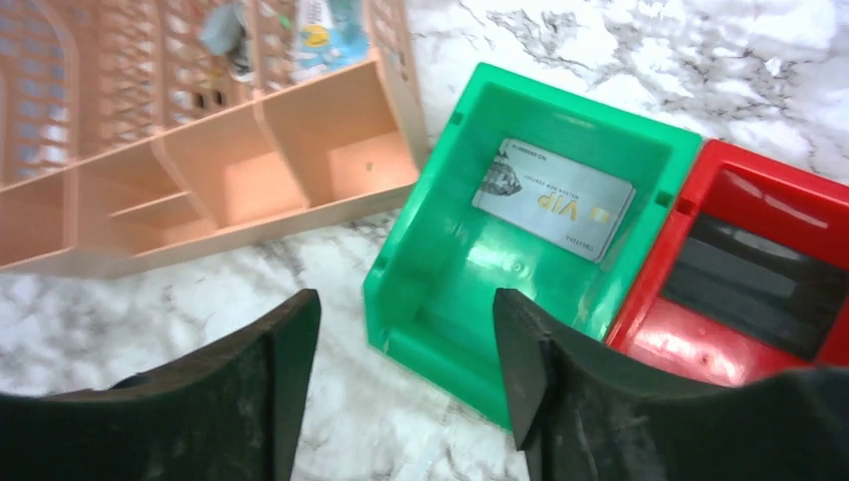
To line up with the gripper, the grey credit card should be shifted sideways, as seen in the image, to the left.
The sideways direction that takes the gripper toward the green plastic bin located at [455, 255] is right.
